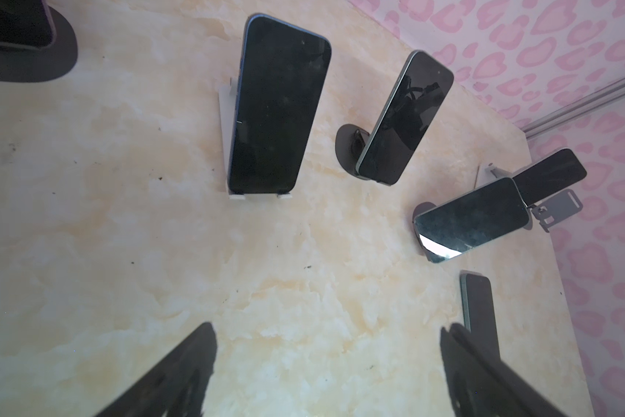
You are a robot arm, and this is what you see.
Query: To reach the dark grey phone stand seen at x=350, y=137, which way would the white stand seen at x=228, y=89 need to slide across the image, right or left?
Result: Right.
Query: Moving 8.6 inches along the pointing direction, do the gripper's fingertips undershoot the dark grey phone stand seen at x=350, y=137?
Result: Yep.
